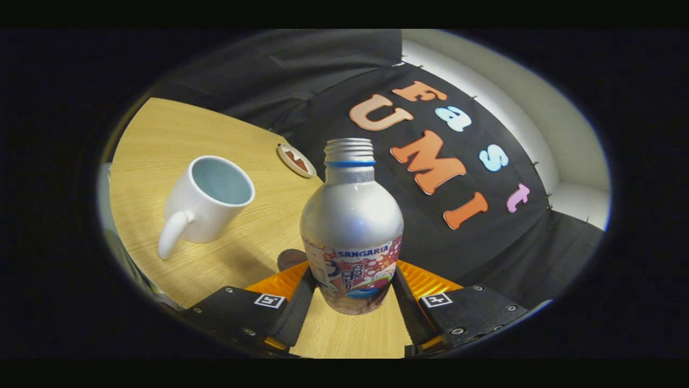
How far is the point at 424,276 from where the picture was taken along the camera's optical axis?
0.358 feet

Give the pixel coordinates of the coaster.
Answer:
[296, 159]

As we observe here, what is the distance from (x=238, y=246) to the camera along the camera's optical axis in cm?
19.4

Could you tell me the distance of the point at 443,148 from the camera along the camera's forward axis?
0.876 m

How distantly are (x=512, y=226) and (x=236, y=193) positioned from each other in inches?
50.16

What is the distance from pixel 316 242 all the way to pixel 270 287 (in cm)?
5.3

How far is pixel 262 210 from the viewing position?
308 mm

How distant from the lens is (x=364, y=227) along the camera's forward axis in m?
0.086

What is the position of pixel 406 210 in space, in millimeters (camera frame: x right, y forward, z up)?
(236, 908, -55)

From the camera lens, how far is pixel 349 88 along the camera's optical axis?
3.165 ft

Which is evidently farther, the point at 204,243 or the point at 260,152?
the point at 260,152

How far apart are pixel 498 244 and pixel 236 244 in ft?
3.942

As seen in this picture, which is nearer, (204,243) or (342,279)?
(342,279)

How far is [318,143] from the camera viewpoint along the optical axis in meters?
1.011

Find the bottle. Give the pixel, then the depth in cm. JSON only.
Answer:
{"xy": [351, 231], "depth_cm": 8.5}

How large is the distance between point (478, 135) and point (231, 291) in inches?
49.40

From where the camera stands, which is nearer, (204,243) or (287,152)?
(204,243)

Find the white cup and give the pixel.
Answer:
(207, 199)

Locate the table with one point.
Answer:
(161, 134)

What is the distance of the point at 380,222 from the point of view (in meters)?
0.089

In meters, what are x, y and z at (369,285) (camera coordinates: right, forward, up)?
(0.008, 0.102, -0.067)
